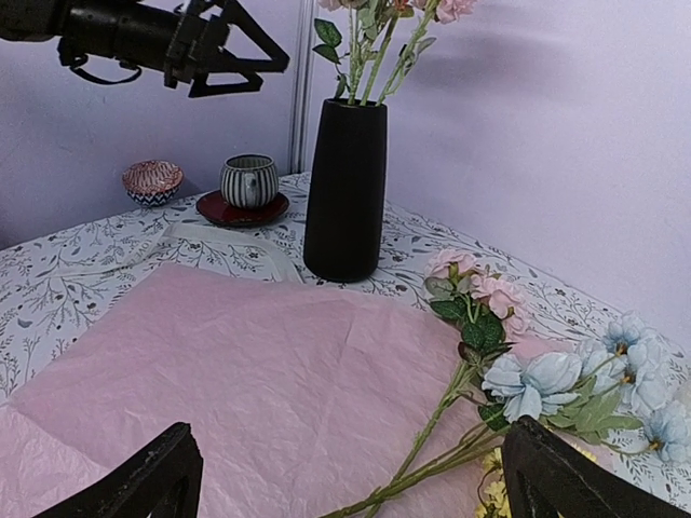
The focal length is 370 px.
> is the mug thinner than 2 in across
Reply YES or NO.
NO
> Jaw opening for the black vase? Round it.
3 in
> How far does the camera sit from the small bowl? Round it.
24 in
